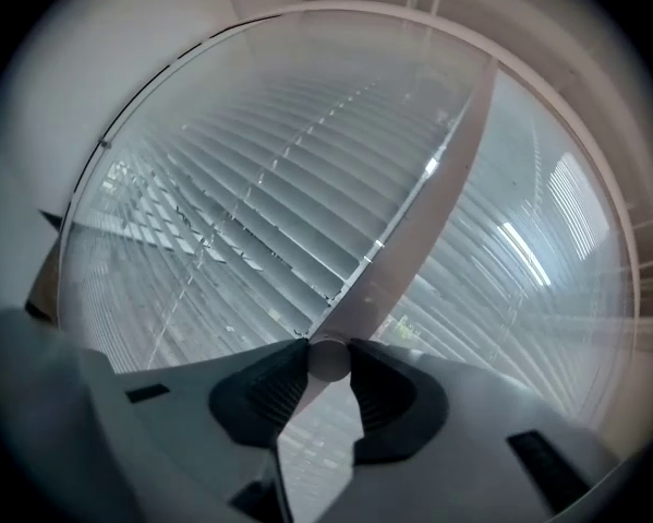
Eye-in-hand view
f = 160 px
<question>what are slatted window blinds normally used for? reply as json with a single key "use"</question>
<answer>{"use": "controlling light and privacy at a window"}</answer>
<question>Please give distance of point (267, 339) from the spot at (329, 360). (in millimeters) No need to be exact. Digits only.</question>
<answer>71</answer>
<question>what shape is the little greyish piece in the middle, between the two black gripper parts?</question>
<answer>round, like a disc</answer>
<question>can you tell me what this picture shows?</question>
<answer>a wide-angle view past a gripper with black fingertips, looking at a big, round, clear or glossy surface with pale slats showing across it and a pinkish-grey strip running diagonally over it.</answer>
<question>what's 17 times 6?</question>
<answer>it's 102</answer>
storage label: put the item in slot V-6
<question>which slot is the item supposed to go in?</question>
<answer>it should go in slot V-6.</answer>
